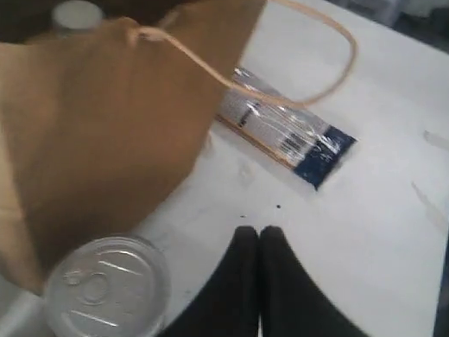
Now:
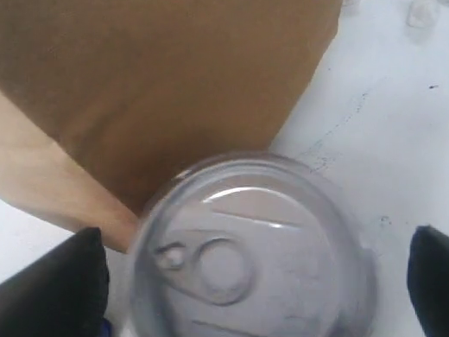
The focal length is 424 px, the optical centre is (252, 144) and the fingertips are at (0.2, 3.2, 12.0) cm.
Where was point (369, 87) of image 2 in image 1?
[207, 206]
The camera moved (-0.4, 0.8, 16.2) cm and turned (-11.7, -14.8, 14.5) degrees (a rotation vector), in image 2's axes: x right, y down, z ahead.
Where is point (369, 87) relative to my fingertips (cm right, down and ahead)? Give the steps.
In image 1: (207, 206)
Lens distortion: small
With the camera's turn undone = (207, 206) rotated by (11.7, 14.8, -14.5) degrees = (322, 115)
Shift in x = 322 − 369 = -47 px
Pixels from centre = 322 − 252 = 70 px
Depth = (focal length × move right − pixels from centre × move ahead) ÷ shift = (424 × (-0.4) − 70 × 16.2) ÷ (-47) = (-169.6 − 1134) ÷ (-47) = -1303.6 ÷ (-47) = 27.7 cm
Right of the camera = (x − centre x) × depth ÷ focal length = (369 − 252) × 27.7 ÷ 424 = 7.6 cm
Down from the camera = (y − centre y) × depth ÷ focal length = (87 − 144) × 27.7 ÷ 424 = -3.7 cm
Offset = (right, down, depth) − fingertips = (7.6, -3.7, 27.7) − (0.2, 3.2, 12.0) = (7.4, -6.9, 15.7) cm
Between the fingers? no
